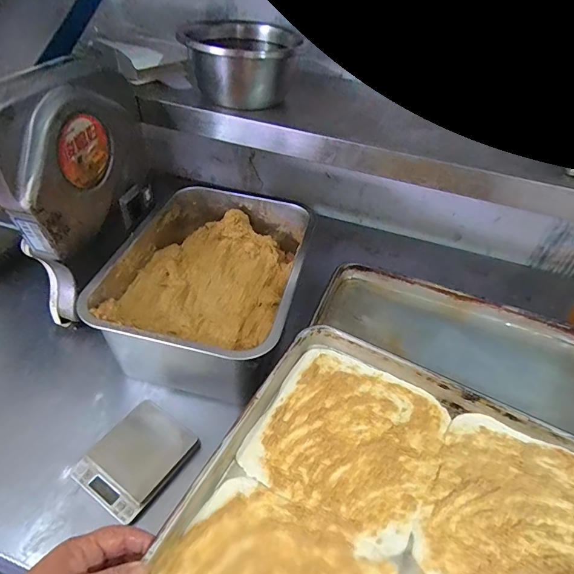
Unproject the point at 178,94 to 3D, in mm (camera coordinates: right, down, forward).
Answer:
(-196, -348, 739)

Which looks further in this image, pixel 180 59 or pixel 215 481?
pixel 180 59

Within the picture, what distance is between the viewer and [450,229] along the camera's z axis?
926 mm

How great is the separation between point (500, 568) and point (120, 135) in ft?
2.265

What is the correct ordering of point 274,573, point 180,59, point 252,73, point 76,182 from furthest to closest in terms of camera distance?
point 180,59, point 252,73, point 76,182, point 274,573

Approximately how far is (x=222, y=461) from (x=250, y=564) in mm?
91

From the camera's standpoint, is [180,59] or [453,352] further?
[180,59]

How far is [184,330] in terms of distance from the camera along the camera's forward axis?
621 millimetres

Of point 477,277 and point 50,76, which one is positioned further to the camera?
point 477,277

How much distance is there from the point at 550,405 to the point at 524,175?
0.998 feet

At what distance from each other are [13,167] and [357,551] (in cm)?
54.8

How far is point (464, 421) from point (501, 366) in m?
0.143

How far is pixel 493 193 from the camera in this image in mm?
557

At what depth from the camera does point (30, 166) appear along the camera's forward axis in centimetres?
48.2

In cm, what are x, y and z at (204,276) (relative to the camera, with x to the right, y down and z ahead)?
(-13.6, -1.8, 67.7)

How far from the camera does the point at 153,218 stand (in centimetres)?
66.6

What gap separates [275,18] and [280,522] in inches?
32.62

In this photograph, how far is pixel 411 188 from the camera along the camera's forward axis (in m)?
0.909

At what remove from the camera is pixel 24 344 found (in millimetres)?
654

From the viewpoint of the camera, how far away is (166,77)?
706mm

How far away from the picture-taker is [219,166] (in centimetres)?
105.0

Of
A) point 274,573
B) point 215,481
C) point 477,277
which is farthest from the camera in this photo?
point 477,277

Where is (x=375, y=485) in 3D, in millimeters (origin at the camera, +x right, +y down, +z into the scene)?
(90, 202, 416)
